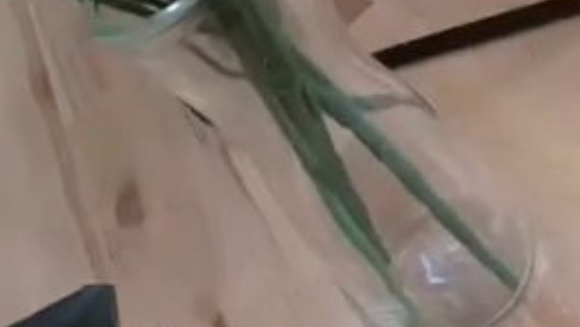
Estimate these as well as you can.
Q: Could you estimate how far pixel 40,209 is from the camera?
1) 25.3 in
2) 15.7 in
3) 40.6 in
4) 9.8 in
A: 2
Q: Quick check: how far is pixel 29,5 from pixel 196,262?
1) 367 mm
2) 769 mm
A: 1
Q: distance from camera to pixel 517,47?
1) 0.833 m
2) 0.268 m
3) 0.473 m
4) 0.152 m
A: 2
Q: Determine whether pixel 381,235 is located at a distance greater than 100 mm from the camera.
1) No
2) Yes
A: 2
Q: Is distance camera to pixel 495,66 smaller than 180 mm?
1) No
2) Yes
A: 1
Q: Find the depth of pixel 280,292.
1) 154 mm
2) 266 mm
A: 2
